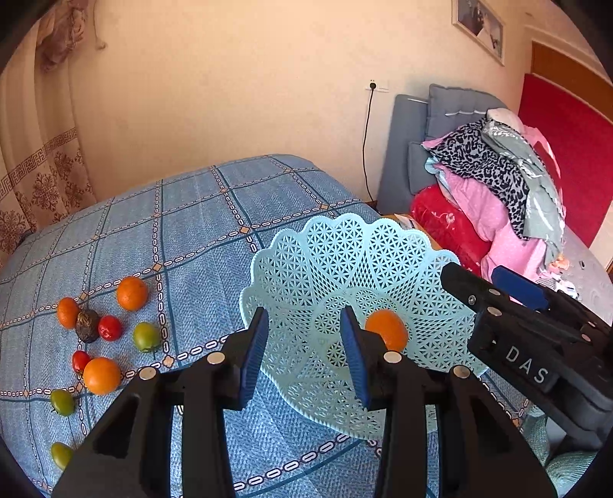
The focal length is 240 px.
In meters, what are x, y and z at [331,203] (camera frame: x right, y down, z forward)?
(0.044, -0.078, 0.364)

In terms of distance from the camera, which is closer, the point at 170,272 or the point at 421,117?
the point at 170,272

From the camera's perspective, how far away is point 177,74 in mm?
668

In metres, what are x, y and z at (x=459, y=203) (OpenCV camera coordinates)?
(0.840, -0.268, 1.056)

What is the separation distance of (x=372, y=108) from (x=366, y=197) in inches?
25.06

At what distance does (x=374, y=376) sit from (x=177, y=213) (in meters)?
0.367

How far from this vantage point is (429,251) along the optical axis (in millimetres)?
232

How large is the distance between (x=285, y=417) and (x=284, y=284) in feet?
0.385

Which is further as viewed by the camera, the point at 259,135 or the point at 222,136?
the point at 259,135

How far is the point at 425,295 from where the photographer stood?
0.736ft

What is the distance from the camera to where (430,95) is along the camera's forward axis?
1019 millimetres

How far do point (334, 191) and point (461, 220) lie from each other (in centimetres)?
103.9

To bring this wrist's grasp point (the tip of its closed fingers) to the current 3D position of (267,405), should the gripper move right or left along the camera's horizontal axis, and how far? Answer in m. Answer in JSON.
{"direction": "left", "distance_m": 0.029}

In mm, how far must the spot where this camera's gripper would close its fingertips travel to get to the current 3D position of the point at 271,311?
61

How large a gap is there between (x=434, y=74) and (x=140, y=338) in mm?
1927

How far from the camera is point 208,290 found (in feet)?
0.788

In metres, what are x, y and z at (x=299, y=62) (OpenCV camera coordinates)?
(-0.021, -0.899, 0.845)

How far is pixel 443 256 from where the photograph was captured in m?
0.220

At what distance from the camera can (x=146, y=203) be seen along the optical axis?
36.5cm

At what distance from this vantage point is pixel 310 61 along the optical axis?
2.824 feet

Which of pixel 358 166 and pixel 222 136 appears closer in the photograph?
pixel 222 136

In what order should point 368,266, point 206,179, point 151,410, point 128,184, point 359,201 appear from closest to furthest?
point 151,410 < point 368,266 < point 359,201 < point 206,179 < point 128,184

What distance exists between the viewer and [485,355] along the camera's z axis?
6.7 cm

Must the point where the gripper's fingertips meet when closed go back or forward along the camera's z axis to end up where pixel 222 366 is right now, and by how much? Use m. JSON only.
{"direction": "back", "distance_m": 0.060}

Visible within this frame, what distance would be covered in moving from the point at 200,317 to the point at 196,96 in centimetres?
99.6

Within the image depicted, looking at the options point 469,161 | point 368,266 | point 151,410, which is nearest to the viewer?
point 151,410

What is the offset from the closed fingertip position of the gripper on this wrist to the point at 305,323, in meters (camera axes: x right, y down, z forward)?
(0.002, 0.030, 0.076)
